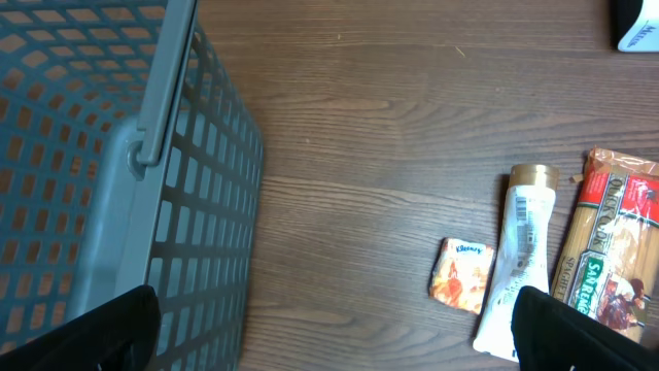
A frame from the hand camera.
Tool tip moves 4 inches along its heading. Still short of the gold cap afterwards? Answer in JSON.
=> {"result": true}
Quick one: lateral offset from the jaws to the gold cap (inches)? Answer in JSON. Count left as positive.
=> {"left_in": -9}
